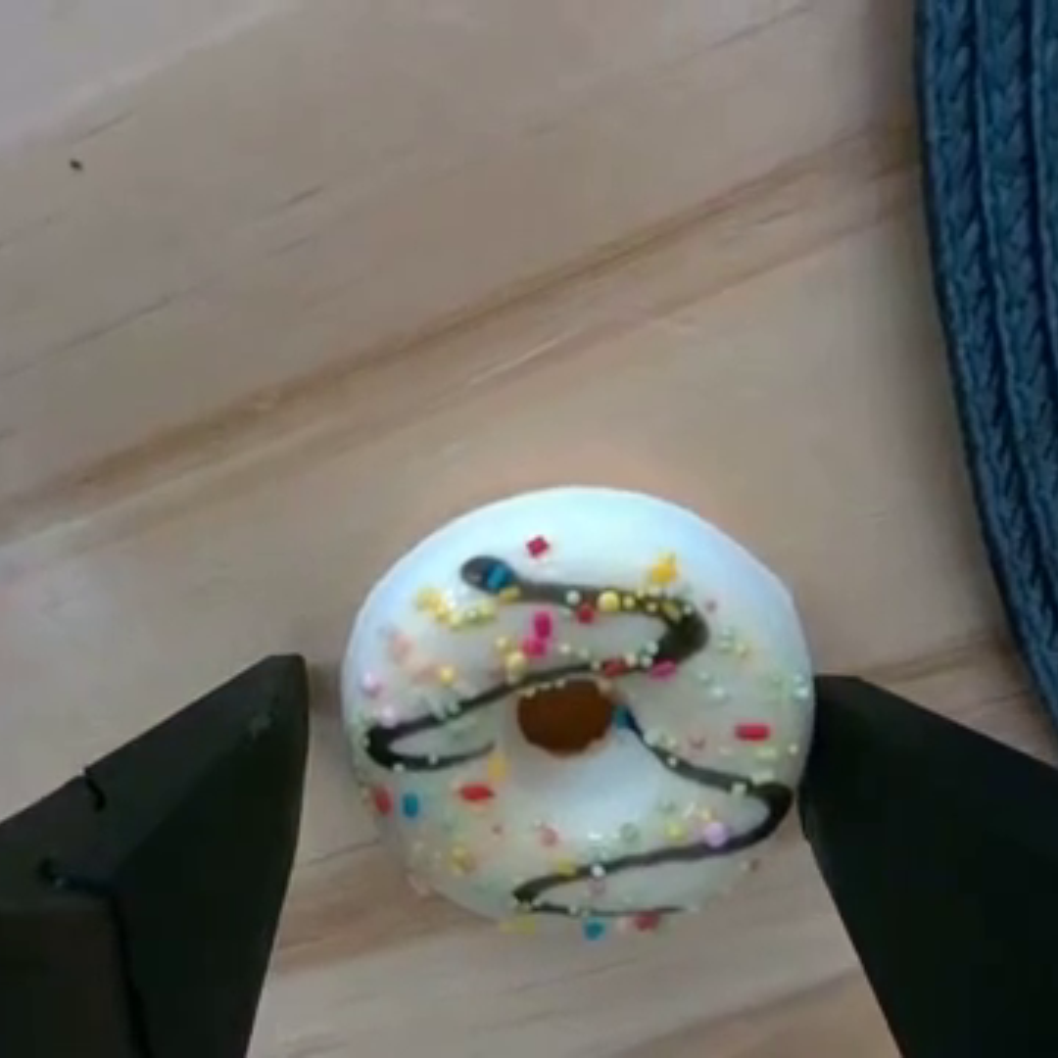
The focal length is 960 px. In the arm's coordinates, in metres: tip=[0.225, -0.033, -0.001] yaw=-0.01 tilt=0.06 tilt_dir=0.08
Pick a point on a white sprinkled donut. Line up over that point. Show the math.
White sprinkled donut: pixel (574, 706)
Going straight down, the gripper lands at: (560, 705)
Error right in the picture ≈ 0.000 m
Error up in the picture ≈ 0.005 m
Picture right, in the arm's axes = (cos(yaw), sin(yaw)) = (cos(-0.01), sin(-0.01)) = (1.000, -0.010)
Picture up, in the arm's axes = (-sin(yaw), cos(yaw)) = (0.010, 1.000)
Move = error right × picture right + error up × picture up = 0.000 × (1.000, -0.010) + 0.005 × (0.010, 1.000) = (0.000, 0.005) m
Target = tip + move = (0.225, -0.033) + (0.000, 0.005) = (0.225, -0.028) m
Length of the move = √(0.000² + 0.005²) = 0.005 m
Lined up before moving (within 0.02 m)? 0.005 < 0.02, so yes
